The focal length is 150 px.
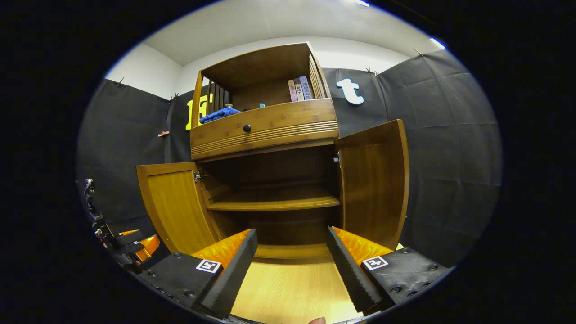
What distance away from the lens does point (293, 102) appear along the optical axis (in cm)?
43.7

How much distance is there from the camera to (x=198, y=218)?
0.457 metres

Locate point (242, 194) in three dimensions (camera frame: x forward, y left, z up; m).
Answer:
(0.726, 0.249, -0.177)

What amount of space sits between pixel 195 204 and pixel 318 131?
550 millimetres

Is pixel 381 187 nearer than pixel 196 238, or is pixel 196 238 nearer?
pixel 381 187

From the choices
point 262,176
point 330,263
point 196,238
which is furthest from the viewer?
point 262,176

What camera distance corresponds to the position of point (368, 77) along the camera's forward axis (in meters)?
0.942

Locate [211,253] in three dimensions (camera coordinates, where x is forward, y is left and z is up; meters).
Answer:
(0.083, 0.062, -0.080)

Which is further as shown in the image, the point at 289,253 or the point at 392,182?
the point at 289,253

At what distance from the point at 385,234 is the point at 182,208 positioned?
0.582 metres

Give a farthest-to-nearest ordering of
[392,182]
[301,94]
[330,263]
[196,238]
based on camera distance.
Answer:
[301,94]
[330,263]
[196,238]
[392,182]

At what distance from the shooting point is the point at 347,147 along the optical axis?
1.145ft

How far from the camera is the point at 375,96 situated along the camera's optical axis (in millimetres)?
945

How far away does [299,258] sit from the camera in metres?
0.523

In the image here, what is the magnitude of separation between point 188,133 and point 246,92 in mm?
591

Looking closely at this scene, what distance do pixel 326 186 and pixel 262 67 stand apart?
836 millimetres

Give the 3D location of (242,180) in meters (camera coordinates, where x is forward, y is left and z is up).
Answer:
(0.908, 0.303, -0.110)

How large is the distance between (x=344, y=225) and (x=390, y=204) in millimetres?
297

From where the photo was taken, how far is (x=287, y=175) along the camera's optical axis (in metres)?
0.882

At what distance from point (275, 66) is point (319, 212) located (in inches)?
41.24

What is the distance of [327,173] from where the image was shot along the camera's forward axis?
2.821 ft

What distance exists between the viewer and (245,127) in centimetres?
43.8

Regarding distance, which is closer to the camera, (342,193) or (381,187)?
(381,187)
